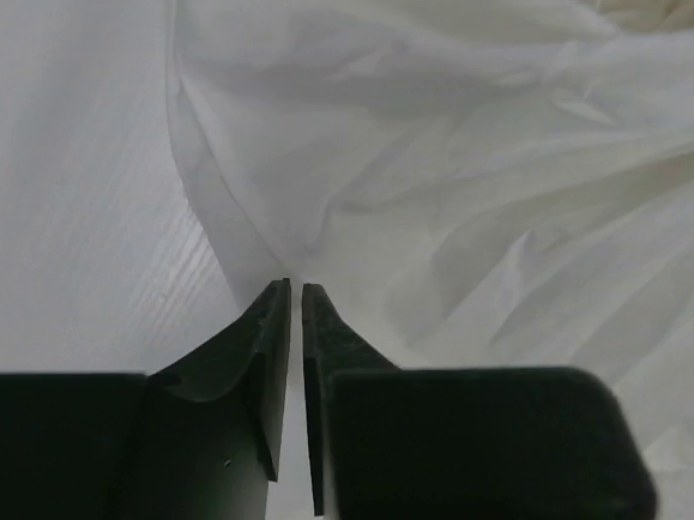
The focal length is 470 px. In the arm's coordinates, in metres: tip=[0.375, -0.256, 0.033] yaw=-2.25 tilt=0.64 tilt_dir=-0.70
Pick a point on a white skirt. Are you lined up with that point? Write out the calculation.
White skirt: at (466, 161)
Going straight down, the gripper lands at: (296, 276)
Offset right in the picture ≈ 0.055 m
Offset up in the picture ≈ 0.040 m
Picture right, in the arm's axes = (cos(yaw), sin(yaw)) = (cos(-2.25), sin(-2.25)) = (-0.628, -0.778)
Picture up, in the arm's axes = (-sin(yaw), cos(yaw)) = (0.778, -0.628)
Move = offset right * picture right + offset up * picture up = 0.055 * (-0.628, -0.778) + 0.040 * (0.778, -0.628) = (-0.003, -0.068) m
New position = tip + move = (0.375, -0.256) + (-0.003, -0.068) = (0.372, -0.324) m
Distance to move = sqrt((-0.003)^2 + (-0.068)^2) = 0.068 m
Lined up (within 0.02 m)? 0.068 >= 0.02, so no
